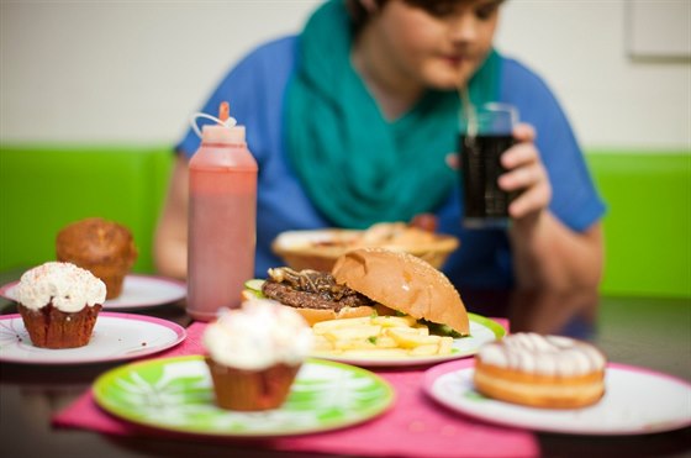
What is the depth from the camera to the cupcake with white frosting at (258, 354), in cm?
75.9
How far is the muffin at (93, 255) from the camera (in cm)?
142.6
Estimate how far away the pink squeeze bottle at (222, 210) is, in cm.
120.1
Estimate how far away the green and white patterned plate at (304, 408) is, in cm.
78.2
